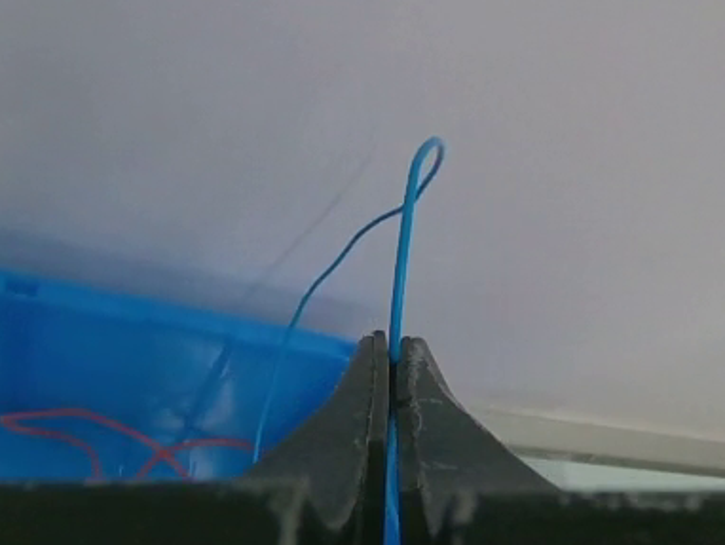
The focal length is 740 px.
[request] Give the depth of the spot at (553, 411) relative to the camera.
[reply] The depth is 490 mm.
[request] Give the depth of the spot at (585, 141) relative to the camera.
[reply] The depth is 273 mm.
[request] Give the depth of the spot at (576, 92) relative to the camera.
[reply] The depth is 253 mm.
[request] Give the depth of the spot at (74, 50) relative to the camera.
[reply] The depth is 235 mm.
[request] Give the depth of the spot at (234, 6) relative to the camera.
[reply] The depth is 223 mm.
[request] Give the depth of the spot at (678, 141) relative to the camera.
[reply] The depth is 274 mm.
